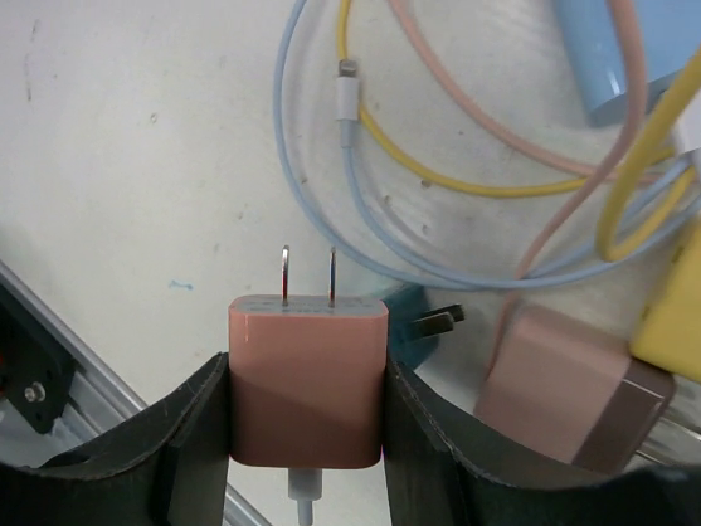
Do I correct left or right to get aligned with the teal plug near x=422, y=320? right
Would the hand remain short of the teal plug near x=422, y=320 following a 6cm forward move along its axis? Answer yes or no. no
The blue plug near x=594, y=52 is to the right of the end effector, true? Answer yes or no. yes
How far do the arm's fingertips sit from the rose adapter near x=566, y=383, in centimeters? 7.5
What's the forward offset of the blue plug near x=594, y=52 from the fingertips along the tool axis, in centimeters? 3.6
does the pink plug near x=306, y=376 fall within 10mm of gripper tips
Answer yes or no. no
